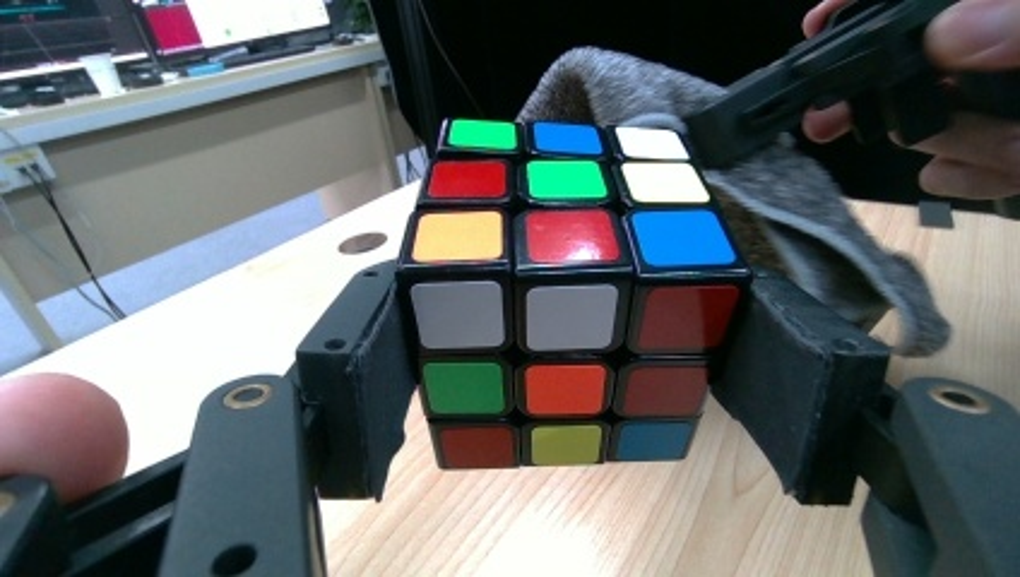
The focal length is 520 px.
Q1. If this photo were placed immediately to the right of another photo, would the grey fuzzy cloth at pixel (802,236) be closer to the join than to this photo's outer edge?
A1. No.

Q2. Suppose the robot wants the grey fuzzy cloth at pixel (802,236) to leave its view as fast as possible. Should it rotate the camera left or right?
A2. Left.

